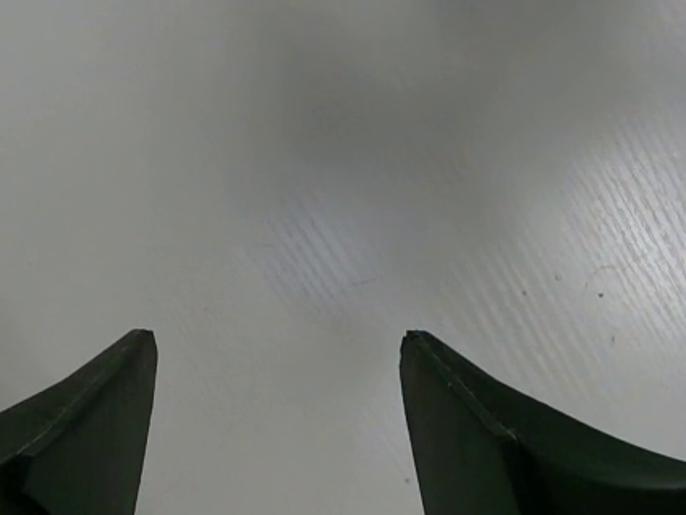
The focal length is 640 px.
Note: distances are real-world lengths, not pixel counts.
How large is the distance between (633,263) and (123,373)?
185 millimetres

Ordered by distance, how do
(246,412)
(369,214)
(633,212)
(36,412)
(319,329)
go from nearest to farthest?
(36,412) < (633,212) < (369,214) < (319,329) < (246,412)

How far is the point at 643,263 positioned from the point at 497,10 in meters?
0.10

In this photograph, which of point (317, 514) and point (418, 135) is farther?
point (317, 514)

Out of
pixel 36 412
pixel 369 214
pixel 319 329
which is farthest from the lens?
pixel 319 329

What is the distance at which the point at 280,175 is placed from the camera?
10.05 inches

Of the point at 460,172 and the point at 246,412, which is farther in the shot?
the point at 246,412

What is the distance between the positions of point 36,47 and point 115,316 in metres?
0.13

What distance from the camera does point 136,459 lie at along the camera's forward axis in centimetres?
13.0

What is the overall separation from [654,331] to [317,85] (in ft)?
0.50

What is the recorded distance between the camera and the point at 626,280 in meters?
0.23

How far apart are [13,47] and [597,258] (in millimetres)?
255

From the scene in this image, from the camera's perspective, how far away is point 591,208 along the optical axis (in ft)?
0.76

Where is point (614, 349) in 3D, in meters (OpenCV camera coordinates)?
(0.100, 0.034, 0.244)

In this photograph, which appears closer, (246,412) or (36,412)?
(36,412)

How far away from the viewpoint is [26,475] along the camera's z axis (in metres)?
0.07

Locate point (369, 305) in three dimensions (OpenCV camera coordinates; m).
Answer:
(0.010, 0.019, 0.263)

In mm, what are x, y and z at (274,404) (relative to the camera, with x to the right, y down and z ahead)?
(-32, 67, 290)

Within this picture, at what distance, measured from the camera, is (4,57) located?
270mm

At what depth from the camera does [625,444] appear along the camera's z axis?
0.282 ft

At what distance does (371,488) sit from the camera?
29.1 cm

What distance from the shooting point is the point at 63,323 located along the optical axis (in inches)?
12.12

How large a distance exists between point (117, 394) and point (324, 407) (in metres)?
0.18
